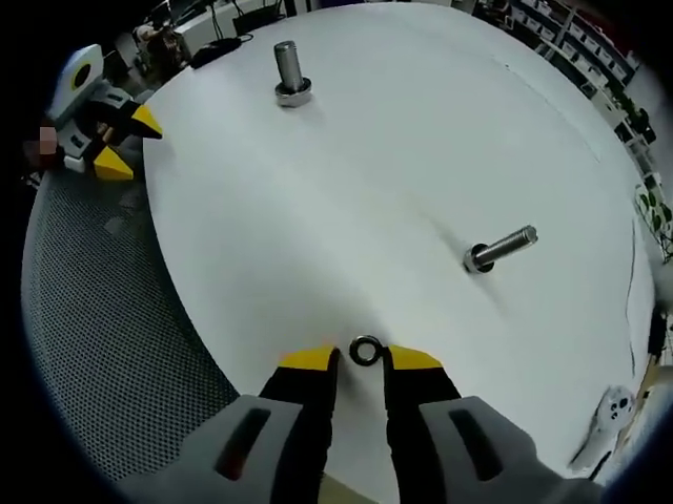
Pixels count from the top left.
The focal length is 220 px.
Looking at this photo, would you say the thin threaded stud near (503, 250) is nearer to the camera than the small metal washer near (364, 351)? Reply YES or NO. YES
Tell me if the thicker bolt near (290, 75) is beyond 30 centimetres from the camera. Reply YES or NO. NO
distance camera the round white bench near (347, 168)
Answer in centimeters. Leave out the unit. 15.7
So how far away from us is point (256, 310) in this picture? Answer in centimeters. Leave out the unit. 13.1
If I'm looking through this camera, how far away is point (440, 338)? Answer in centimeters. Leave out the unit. 12.4
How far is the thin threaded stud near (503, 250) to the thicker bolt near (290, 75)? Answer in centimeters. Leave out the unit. 21.0
